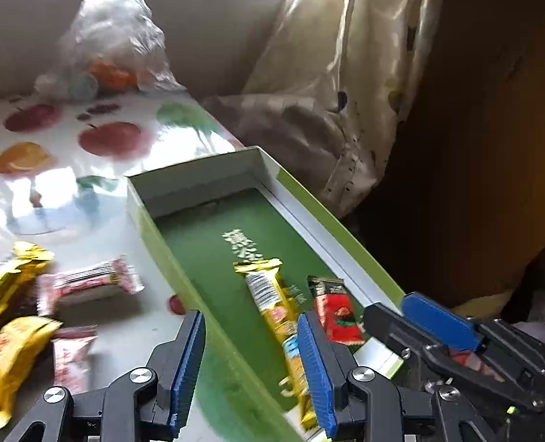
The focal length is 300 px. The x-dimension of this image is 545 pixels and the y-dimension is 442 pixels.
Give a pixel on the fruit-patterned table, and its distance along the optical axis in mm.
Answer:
(58, 191), 230 mm

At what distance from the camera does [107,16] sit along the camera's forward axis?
0.938 feet

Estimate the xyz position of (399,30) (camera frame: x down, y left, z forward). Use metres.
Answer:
(-0.388, -0.263, 0.470)

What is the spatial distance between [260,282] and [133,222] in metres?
0.122

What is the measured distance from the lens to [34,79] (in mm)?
347

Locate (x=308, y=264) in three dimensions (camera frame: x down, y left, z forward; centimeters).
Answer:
(3.9, -3.2, 26.2)

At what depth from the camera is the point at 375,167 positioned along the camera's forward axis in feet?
2.021

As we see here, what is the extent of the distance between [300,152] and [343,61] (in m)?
0.213

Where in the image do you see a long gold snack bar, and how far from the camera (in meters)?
(268, 301), 0.201 meters

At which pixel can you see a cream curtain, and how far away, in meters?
(347, 66), 0.519 meters

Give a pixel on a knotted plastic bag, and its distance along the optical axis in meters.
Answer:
(111, 47), 0.316 meters

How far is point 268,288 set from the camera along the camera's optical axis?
206 millimetres

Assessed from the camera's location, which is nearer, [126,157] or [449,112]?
[126,157]

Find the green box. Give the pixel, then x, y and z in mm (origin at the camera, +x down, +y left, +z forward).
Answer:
[155,229], at (5, 81, 193)

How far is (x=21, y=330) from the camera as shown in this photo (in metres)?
0.123

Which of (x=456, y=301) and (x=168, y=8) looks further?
(x=456, y=301)

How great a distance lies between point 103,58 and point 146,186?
26.0 cm

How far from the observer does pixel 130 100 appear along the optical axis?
1.269 ft

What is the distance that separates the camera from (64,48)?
0.291 metres

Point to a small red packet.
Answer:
(340, 311)

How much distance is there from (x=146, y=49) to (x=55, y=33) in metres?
0.217

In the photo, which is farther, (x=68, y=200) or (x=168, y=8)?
(x=168, y=8)

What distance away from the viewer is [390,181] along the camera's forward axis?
2.709ft
